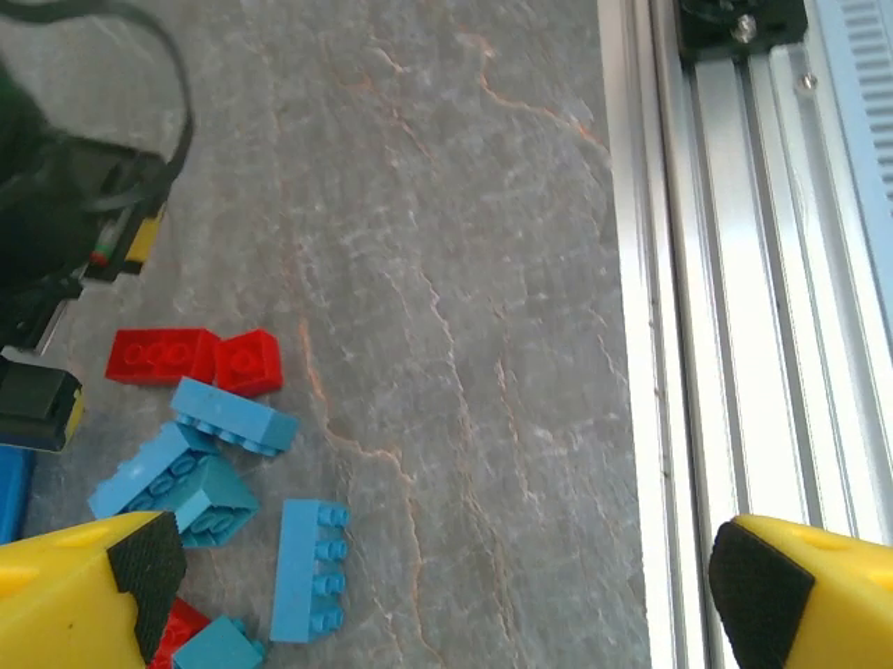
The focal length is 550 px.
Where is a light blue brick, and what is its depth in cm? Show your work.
Location: (165, 459)
Endpoints: (135, 456), (165, 493)
Apparent span = sqrt((165 - 135)^2 + (493 - 456)^2) = 48 px
Actual span: about 2.7 cm
Distance = focal length * actual span / apparent span = 550 * 2.7 / 48 = 30.9 cm
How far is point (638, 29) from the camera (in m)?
0.36
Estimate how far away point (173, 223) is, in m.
0.40
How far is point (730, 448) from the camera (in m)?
0.27
